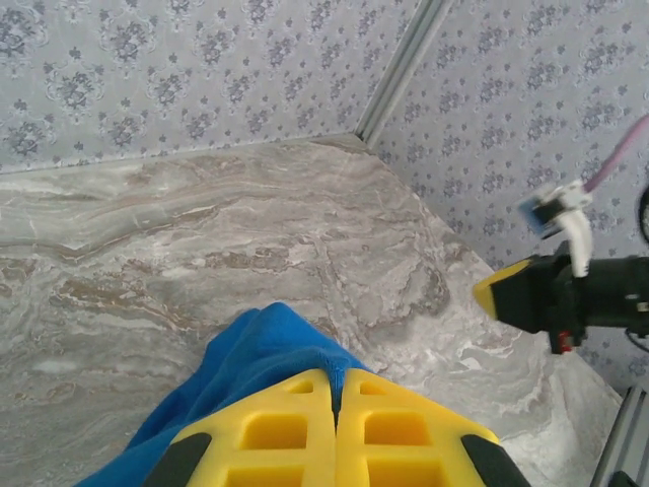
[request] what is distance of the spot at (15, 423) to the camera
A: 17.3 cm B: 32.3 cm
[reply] B
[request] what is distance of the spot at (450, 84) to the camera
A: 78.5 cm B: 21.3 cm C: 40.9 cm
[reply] A
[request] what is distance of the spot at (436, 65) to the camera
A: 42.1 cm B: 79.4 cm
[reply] B
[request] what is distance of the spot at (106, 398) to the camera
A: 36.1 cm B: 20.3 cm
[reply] A
